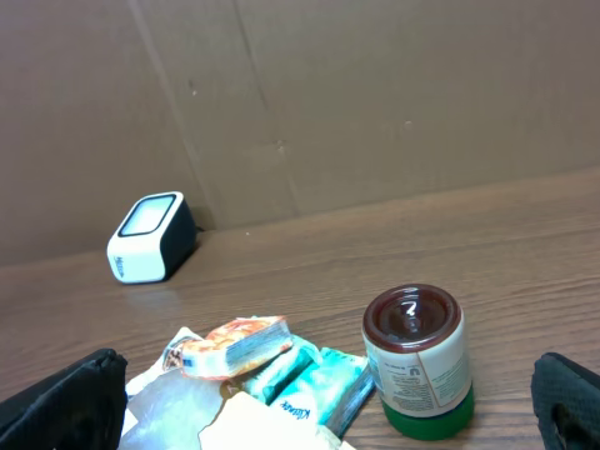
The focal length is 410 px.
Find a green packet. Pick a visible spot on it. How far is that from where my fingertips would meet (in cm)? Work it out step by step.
Where the fingertips would meet: pixel (338, 372), depth ≈ 9.5 cm
Green packet: pixel (263, 381), depth ≈ 29.7 cm
Ahead = object depth - fingertip depth = 29.7 - 9.5 = 20.2 cm
Right of the fingertips ≈ -5.5 cm
Down from the fingertips ≈ 8.1 cm
Distance = √(ahead² + right² + down²) = √(20.2² + (-5.5)² + 8.1²) = 22.4 cm
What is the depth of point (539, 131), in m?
0.553
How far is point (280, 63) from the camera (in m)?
0.553
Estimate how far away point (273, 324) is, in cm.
31.5
